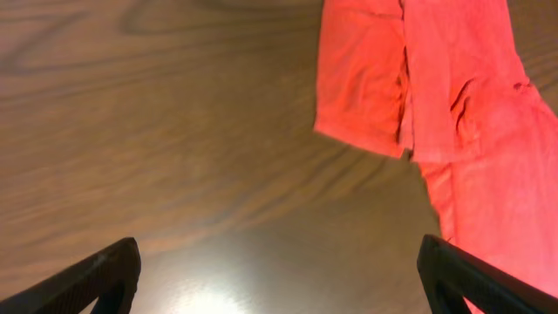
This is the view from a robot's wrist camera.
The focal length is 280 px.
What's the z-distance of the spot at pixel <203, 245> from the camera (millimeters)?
Roughly 313 millimetres from the viewpoint.
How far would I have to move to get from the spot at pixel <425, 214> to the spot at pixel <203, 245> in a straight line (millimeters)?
roughly 264 millimetres
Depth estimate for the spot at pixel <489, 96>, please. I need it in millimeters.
About 348 millimetres.
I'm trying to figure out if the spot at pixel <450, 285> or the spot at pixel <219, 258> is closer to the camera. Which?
The spot at pixel <450, 285> is closest.
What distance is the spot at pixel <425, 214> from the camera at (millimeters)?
Approximately 339 millimetres.
